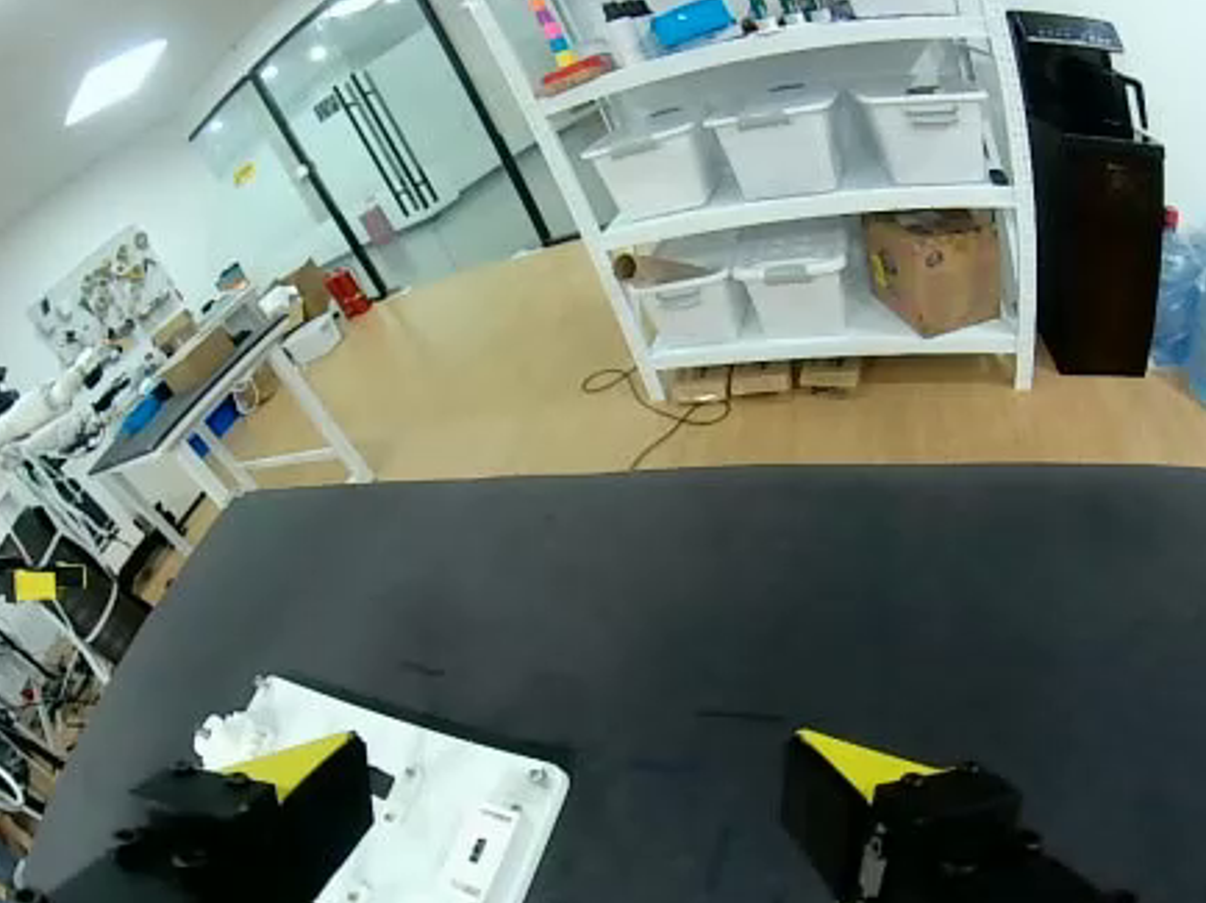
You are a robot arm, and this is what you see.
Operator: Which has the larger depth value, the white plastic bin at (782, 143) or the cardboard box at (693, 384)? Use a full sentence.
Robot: Checking the white plastic bin at (782, 143) against the cardboard box at (693, 384), the farther from the camera turns out to be the cardboard box.
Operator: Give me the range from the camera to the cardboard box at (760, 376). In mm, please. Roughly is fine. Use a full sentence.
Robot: The estimated depth of the cardboard box at (760, 376) from the camera is 1565 millimeters.
